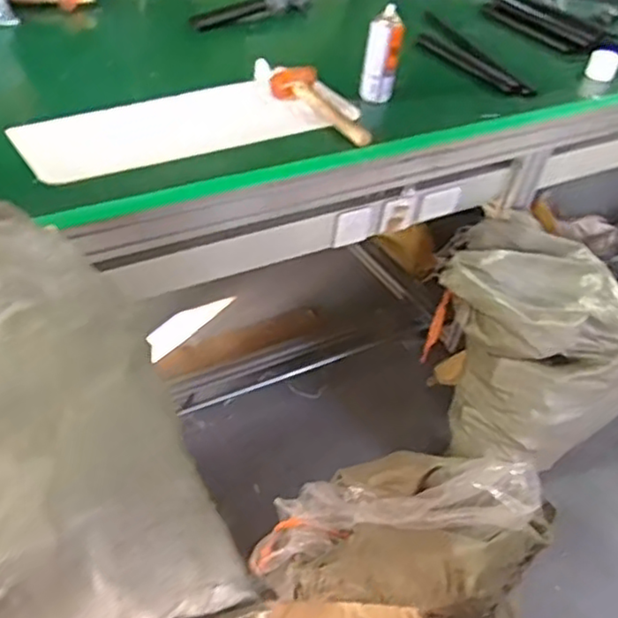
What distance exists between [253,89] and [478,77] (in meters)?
0.573

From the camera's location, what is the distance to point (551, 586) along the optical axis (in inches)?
60.44

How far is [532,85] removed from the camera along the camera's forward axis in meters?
1.687

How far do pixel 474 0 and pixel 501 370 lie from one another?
1.188 metres

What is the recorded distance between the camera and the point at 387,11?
1443mm

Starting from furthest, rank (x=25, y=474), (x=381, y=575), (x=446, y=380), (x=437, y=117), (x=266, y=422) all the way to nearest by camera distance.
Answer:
1. (x=446, y=380)
2. (x=266, y=422)
3. (x=437, y=117)
4. (x=381, y=575)
5. (x=25, y=474)

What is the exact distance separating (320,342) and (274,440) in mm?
461

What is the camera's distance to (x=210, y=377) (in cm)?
190.9

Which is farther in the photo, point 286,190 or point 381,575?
point 286,190

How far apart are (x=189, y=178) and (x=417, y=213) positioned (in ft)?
1.764

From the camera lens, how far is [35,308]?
1.895 ft

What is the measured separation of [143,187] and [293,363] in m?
0.904

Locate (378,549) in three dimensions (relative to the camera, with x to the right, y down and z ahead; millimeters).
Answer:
(96, 332, 869)

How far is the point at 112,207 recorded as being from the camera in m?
1.169

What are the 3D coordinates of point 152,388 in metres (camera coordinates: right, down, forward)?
(-0.143, 0.073, 0.586)

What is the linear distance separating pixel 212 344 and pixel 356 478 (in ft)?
3.428

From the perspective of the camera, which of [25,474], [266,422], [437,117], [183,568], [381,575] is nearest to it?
[25,474]

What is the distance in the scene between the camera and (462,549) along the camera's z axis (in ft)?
2.599

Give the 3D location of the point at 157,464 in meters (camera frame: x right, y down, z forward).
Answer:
(-0.126, 0.130, 0.526)

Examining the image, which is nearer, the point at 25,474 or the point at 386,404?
the point at 25,474

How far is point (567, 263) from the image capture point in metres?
1.712

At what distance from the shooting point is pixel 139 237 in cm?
122.3

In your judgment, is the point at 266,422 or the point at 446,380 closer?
the point at 266,422
